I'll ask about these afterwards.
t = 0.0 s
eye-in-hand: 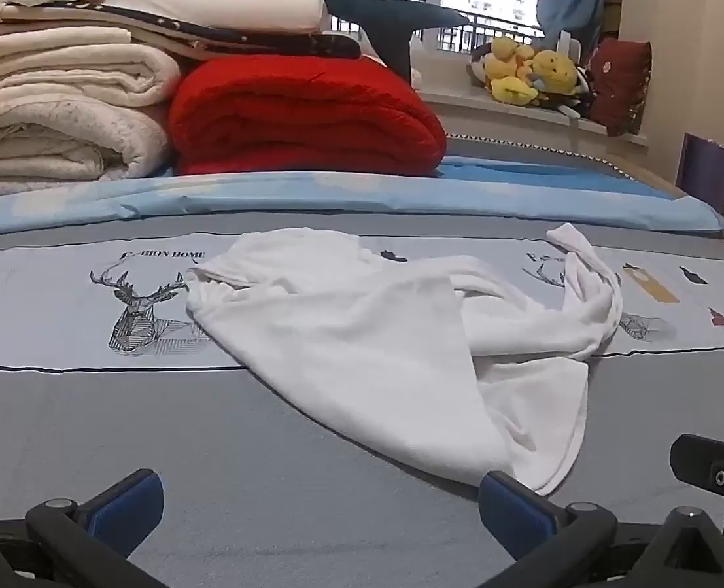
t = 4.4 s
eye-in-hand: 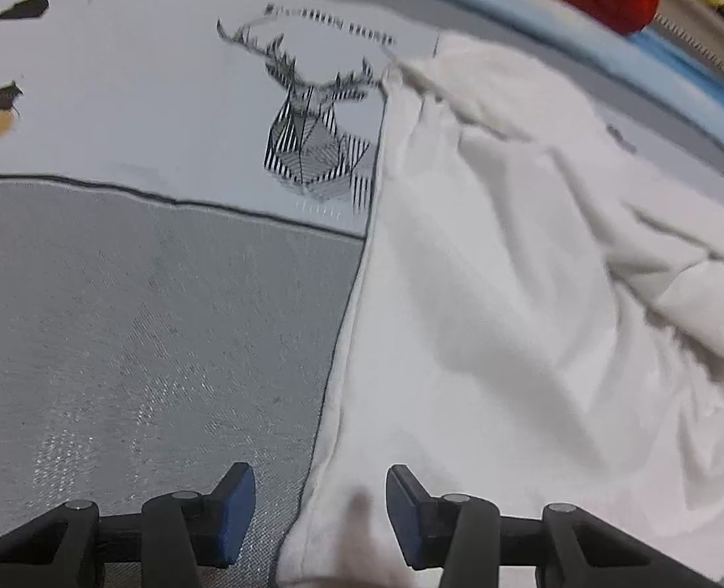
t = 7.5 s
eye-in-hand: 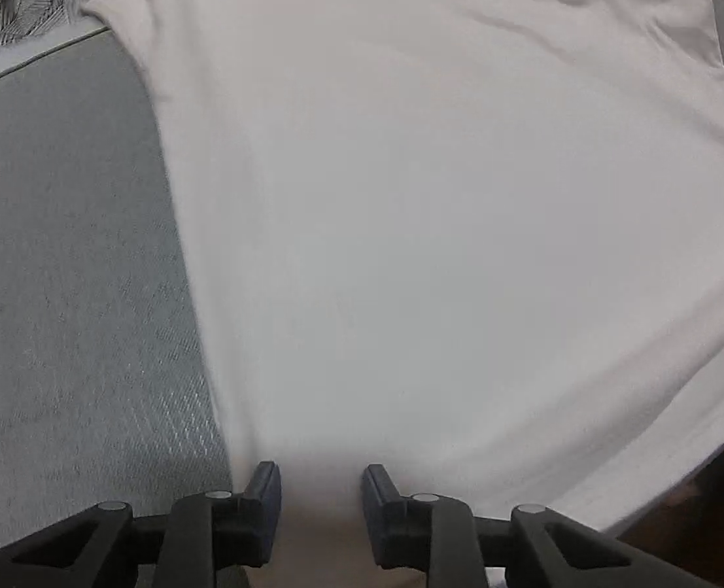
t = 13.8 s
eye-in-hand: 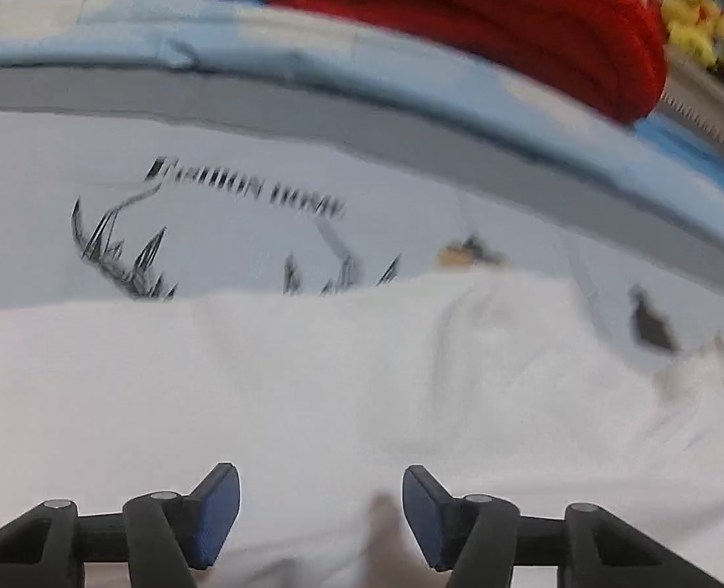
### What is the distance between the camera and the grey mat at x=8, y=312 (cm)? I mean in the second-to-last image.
15.6

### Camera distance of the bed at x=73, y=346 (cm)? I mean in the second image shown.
19.3

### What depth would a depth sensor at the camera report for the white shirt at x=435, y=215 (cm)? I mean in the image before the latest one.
19.7

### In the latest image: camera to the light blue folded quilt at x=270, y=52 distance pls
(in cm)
37.4

